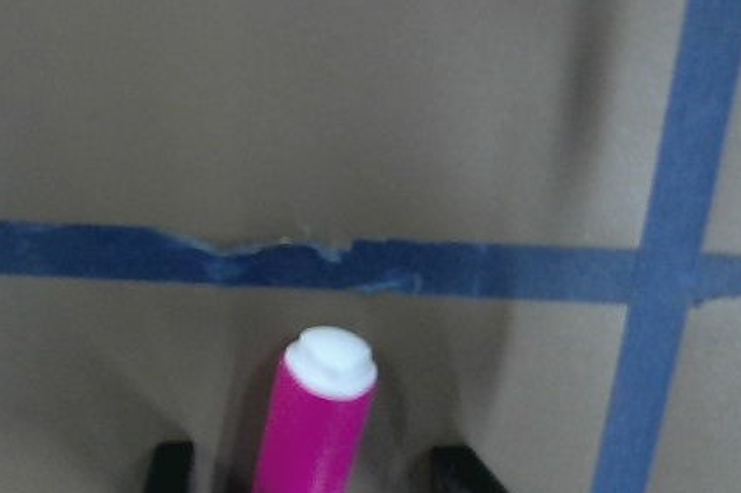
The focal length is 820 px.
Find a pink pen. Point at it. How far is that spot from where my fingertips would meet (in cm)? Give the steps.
Where the fingertips would meet: at (314, 486), depth ~ 16.0 cm
Pink pen: at (315, 472), depth ~ 13.6 cm
Ahead = object depth - fingertip depth = 13.6 - 16.0 = -2.4 cm
Right of the fingertips ~ -0.2 cm
Down from the fingertips ~ -1.1 cm
Straight-line distance = sqrt(ahead**2 + right**2 + down**2) = sqrt((-2.4)**2 + (-0.2)**2 + (-1.1)**2) = 2.6 cm
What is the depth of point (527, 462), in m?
0.149
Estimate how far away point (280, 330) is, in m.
0.141
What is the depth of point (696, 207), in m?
0.131
